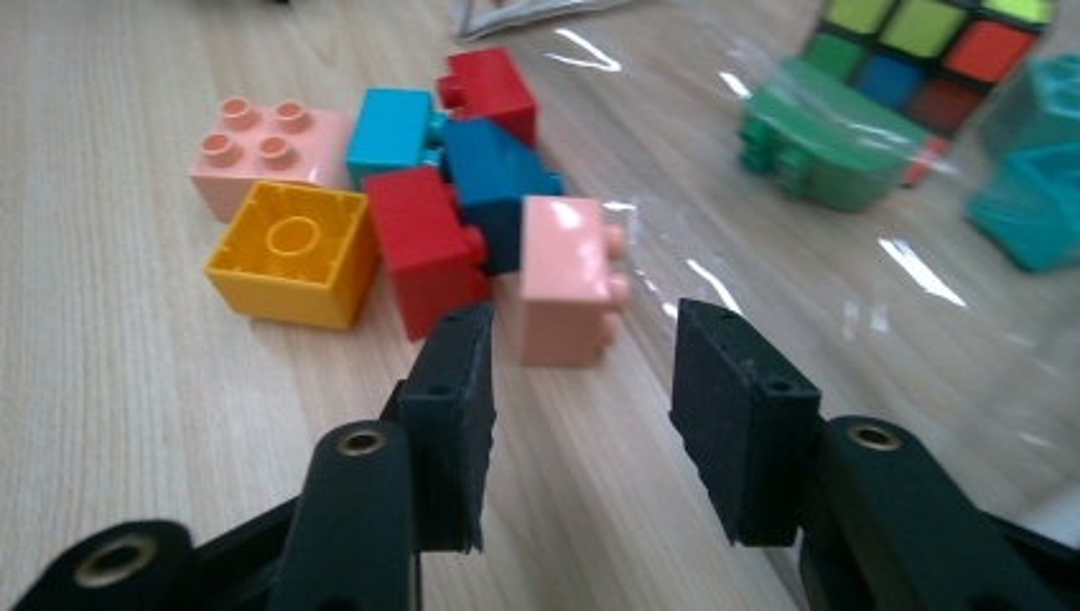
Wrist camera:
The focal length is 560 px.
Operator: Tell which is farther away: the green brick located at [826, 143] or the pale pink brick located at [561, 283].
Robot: The green brick.
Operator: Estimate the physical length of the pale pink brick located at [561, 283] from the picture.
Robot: Around 42 mm.
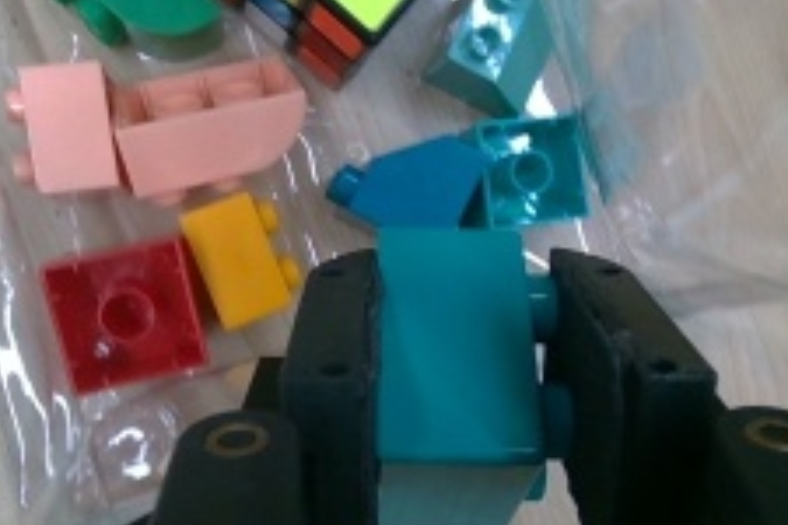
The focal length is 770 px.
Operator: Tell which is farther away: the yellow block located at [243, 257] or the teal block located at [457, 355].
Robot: The yellow block.
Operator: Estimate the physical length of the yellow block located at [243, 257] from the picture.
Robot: Around 32 mm.
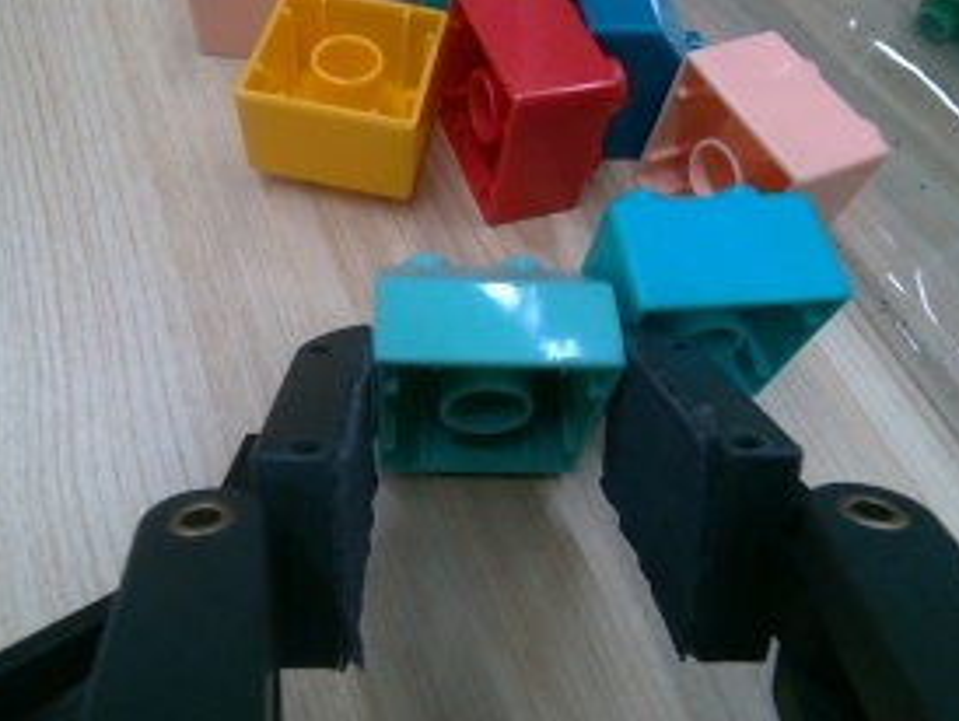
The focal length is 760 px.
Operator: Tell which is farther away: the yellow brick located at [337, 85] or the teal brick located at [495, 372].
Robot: The yellow brick.
